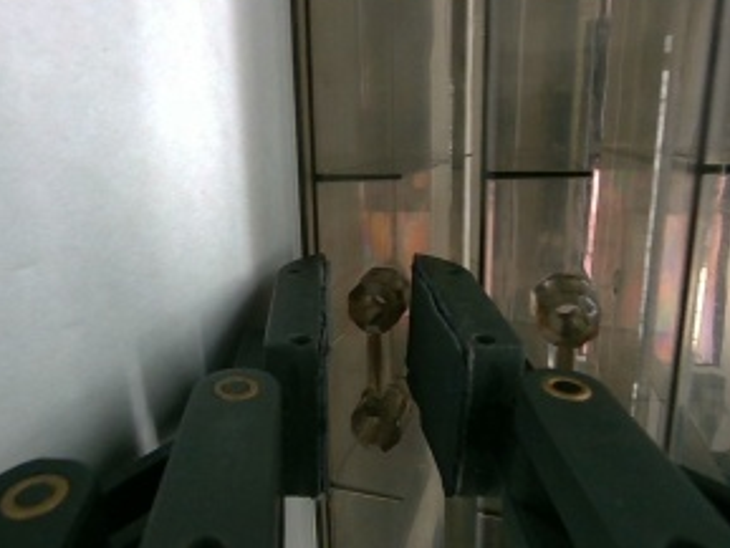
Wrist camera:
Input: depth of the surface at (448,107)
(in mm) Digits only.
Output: 100
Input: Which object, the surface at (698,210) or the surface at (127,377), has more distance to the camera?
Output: surface at (698,210)
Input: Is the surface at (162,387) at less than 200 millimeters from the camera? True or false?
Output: True
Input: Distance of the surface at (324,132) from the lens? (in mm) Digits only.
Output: 107
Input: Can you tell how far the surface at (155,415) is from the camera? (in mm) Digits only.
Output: 72
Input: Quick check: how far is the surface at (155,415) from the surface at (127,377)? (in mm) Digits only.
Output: 8
